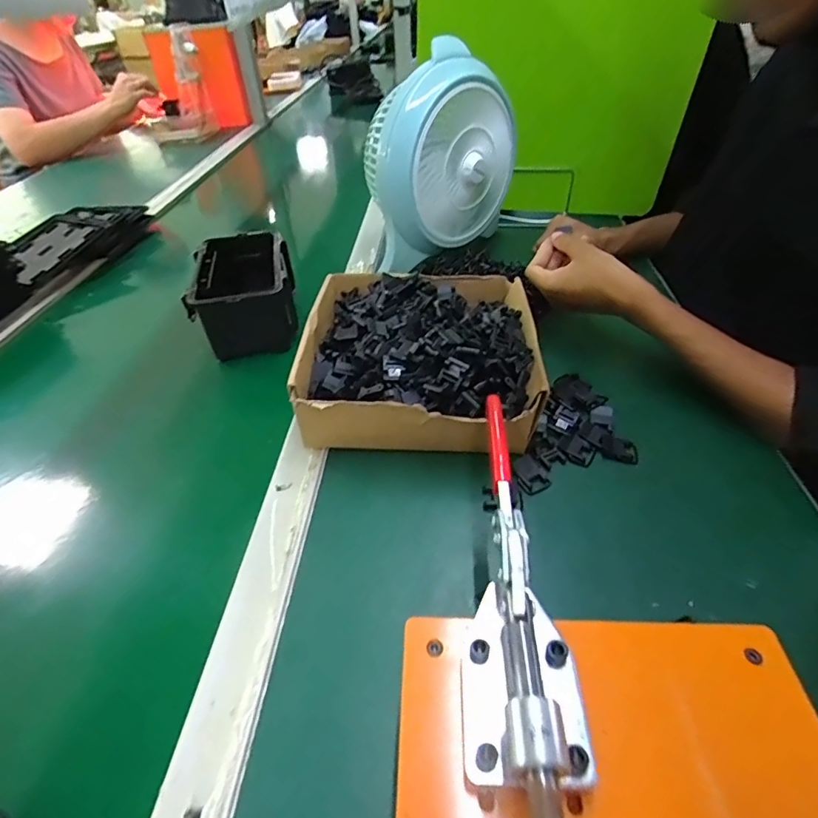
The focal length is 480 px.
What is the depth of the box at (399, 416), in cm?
48.9
